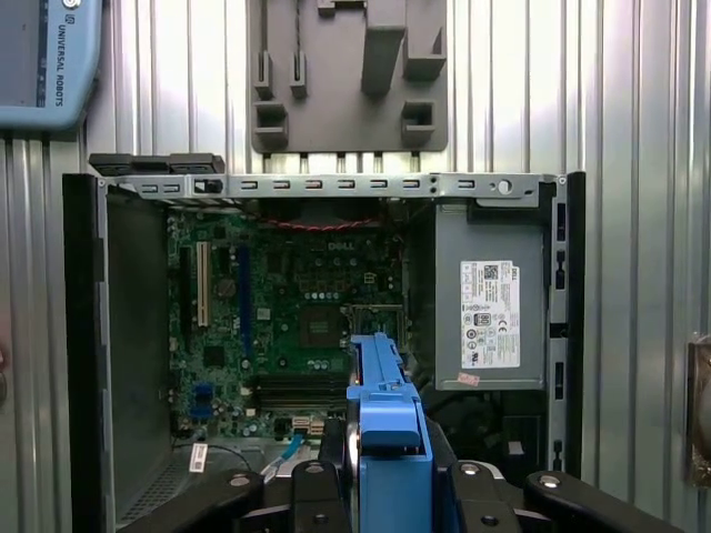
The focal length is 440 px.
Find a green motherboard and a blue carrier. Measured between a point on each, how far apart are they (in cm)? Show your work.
Green motherboard: pixel (279, 312), depth ≈ 45.5 cm
Blue carrier: pixel (388, 445), depth ≈ 12.4 cm
Offset across the image ≈ 8.8 cm
Depth offset = 45.5 − 12.4 = 33.1 cm
Straight-line distance = √(offset across the image² + depth offset²) = √(8.8² + 33.1²) = 34.2 cm
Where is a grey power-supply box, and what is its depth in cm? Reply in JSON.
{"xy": [489, 312], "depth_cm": 31.6}
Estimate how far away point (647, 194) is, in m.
0.474
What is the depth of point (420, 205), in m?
0.362
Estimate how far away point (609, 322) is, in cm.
47.8
